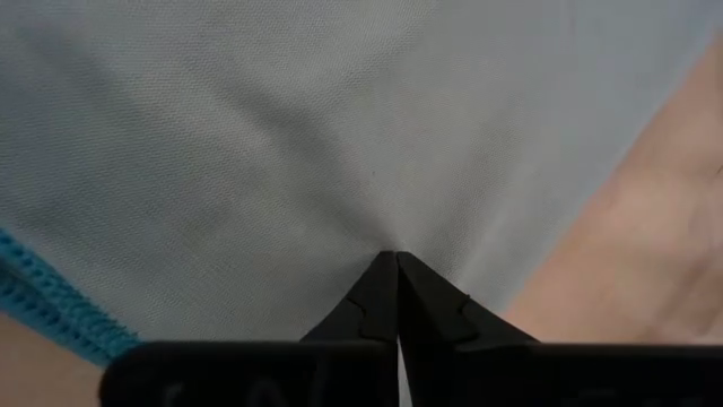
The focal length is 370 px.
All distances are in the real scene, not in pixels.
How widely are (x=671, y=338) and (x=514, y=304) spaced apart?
0.142 m

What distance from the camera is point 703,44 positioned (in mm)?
169

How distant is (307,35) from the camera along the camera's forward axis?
8.8cm

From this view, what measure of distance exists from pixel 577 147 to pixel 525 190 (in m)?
0.031

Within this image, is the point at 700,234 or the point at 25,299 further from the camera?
the point at 700,234

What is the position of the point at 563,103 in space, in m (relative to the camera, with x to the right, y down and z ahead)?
(0.073, -0.038, 0.133)

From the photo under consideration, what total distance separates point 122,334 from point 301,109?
0.218 ft

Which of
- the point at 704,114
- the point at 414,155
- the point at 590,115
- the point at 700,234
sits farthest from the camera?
the point at 700,234

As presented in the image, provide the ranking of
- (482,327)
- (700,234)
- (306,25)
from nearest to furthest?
(482,327) < (306,25) < (700,234)

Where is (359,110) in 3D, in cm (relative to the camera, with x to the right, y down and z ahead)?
(-0.1, -2.6, 9.7)

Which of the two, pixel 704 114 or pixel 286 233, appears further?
pixel 704 114

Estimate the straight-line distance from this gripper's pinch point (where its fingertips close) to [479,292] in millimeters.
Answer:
38

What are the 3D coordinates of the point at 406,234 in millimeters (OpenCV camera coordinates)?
(13, 8, 111)

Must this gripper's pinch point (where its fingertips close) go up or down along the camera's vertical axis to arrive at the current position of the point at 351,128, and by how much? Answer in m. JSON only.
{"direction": "up", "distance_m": 0.040}

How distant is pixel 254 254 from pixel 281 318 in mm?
20

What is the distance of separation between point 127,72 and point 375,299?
0.222 feet

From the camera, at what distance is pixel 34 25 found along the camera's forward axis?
6.6 centimetres

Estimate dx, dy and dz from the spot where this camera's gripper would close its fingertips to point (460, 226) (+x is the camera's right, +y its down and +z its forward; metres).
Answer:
(0.021, -0.013, 0.011)

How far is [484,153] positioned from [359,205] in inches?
1.86

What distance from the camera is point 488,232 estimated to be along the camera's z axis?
126 mm

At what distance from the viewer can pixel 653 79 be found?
0.512ft

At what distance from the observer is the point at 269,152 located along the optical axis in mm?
88

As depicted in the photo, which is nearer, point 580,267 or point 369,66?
point 369,66

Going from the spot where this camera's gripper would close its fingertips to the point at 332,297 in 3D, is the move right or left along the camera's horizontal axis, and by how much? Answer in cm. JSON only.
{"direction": "left", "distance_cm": 1.9}

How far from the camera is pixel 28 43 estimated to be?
66 millimetres

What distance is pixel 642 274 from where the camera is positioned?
180mm

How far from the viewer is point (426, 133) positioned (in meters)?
0.108
